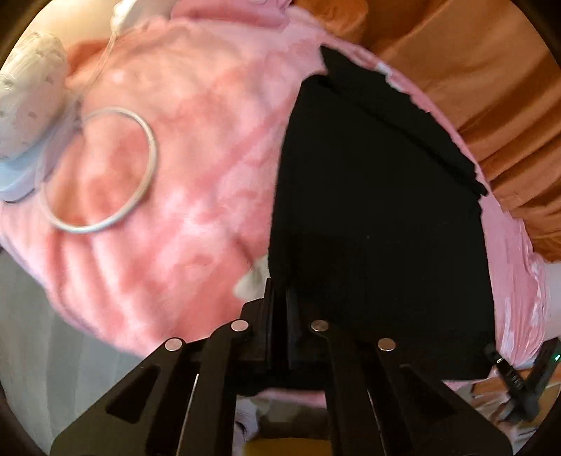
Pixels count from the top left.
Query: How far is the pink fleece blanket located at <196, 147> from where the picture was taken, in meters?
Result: About 0.157 m.
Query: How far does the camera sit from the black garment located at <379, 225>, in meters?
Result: Around 0.180 m.
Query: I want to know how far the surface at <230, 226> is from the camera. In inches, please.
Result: The surface at <230, 226> sits about 5.8 in away.
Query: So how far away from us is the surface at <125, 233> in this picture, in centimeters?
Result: The surface at <125, 233> sits about 12.1 cm away.
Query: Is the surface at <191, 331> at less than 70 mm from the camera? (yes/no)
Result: no
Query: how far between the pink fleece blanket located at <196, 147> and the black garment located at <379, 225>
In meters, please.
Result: Roughly 0.170 m in a straight line.
